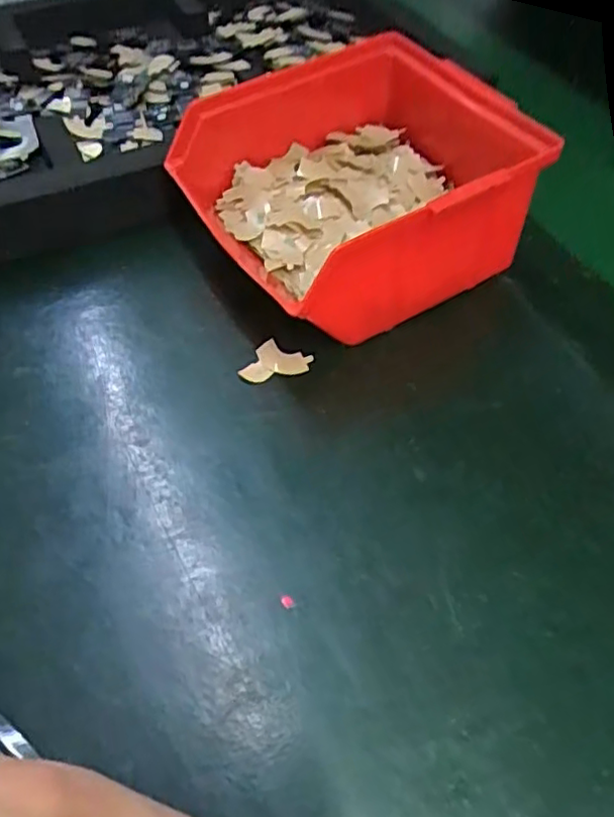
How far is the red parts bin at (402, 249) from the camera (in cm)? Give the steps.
Opposite edges: (224, 250), (515, 104)
Physical size: about 14.9 cm
Apparent size = sqrt((515 - 224)^2 + (250 - 104)^2) = 326 px
Focal length: about 650 px
Depth = focal length * physical size / apparent size = 650 * 14.9 / 326 = 29.7 cm
